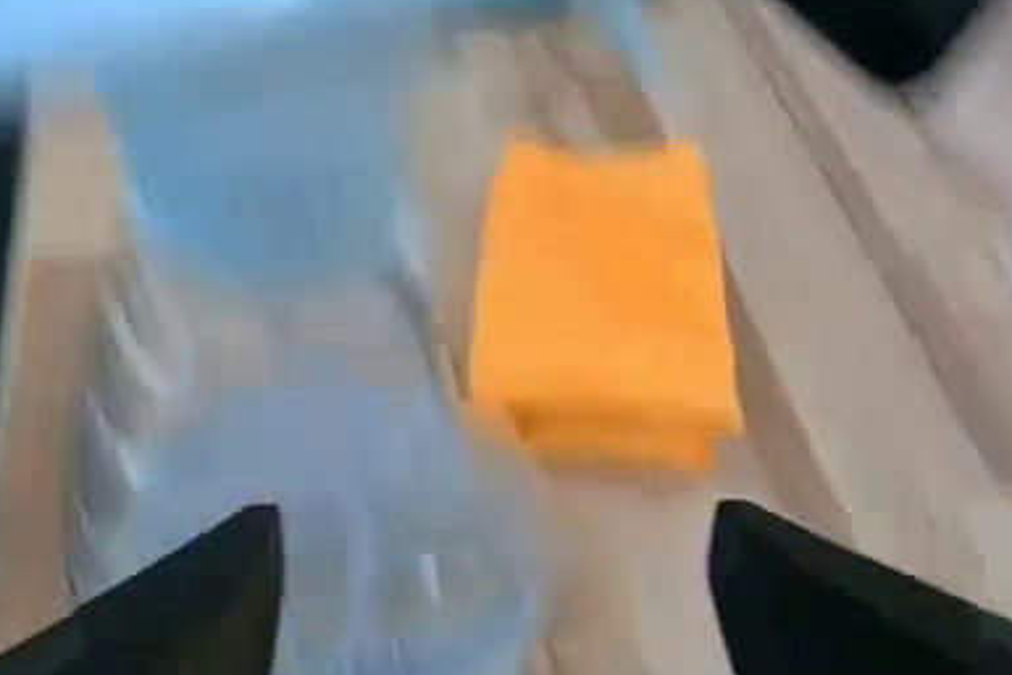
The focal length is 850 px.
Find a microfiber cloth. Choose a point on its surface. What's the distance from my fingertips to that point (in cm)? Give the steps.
Where the fingertips would meet: at (511, 545), depth: about 10.9 cm
Microfiber cloth: at (603, 353), depth: about 32.7 cm
Ahead = object depth - fingertip depth = 32.7 - 10.9 = 21.8 cm
Right of the fingertips: about 5.6 cm
Down from the fingertips: about -3.7 cm
Total distance = sqrt(ahead^2 + right^2 + down^2) = sqrt(21.8^2 + 5.6^2 + (-3.7)^2) = 22.8 cm
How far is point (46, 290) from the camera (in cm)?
37.4
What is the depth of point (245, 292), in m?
0.365
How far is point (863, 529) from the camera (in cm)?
31.2
